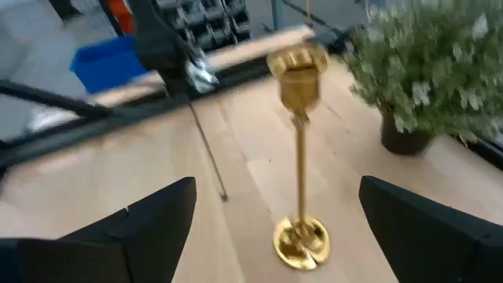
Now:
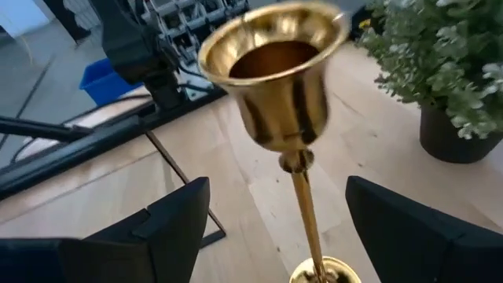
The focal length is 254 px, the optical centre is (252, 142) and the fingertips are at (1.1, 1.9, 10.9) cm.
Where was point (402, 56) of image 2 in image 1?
[369, 74]
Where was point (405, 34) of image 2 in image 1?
[372, 58]
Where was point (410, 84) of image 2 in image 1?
[373, 95]
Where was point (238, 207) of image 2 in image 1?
[238, 179]
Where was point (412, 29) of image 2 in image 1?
[376, 57]
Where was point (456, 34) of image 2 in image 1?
[400, 63]
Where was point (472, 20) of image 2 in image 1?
[410, 56]
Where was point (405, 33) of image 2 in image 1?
[372, 58]
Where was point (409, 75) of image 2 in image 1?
[373, 89]
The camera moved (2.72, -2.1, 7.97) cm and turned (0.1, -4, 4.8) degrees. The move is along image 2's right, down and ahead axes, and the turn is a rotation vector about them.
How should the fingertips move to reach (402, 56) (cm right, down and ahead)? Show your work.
Match in image 1: (369, 74)
Lens distortion: small, but the shift is too small to rely on once the turn is undone
Estimated depth ≈ 19.7 cm
Right of the camera ≈ 11.8 cm
Down from the camera ≈ -6.8 cm
From the fingertips = (right, down, depth) − fingertips = (11.8, -6.8, 19.7) − (1.1, 1.9, 10.9) = (10.7, -8.7, 8.8) cm
Between the fingers? no
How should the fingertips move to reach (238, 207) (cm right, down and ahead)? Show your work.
Match in image 1: (238, 179)
Lens distortion: small
With the camera's turn undone = (238, 179) rotated by (-0.1, 4, -4.8) degrees = (259, 180)
Disparity in y = 180 − 207 = -27 px
Pixels from centre = 180 − 142 = 38 px
Depth = (focal length × move down − pixels from centre × move ahead) ÷ disparity = (254 × (-2.1) − 38 × 7.97) ÷ (-27) = (-533.4 − 302.86) ÷ (-27) = -836.26 ÷ (-27) = 31.0 cm
Right of the camera = (x − centre x) × depth ÷ focal length = (238 − 252) × 31.0 ÷ 254 = -1.7 cm
Down from the camera = (y − centre y) × depth ÷ focal length = (207 − 142) × 31.0 ÷ 254 = 7.9 cm
From the fingertips = (right, down, depth) − fingertips = (-1.7, 7.9, 31.0) − (1.1, 1.9, 10.9) = (-2.8, 6.0, 20.1) cm
Between the fingers? no
